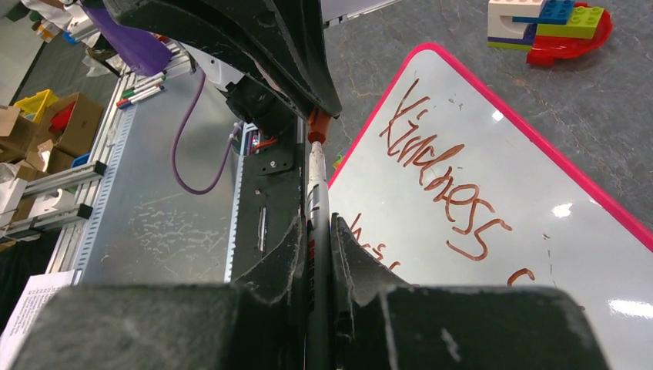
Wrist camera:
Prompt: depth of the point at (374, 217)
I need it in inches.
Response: 13.1 in

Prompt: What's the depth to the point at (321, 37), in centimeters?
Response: 19.4 cm

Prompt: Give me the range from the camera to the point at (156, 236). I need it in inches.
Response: 23.9 in

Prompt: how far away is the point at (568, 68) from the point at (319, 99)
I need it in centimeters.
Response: 43.3 cm

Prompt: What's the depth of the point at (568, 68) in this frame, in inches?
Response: 17.5 in

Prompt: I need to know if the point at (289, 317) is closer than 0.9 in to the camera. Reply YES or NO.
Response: NO

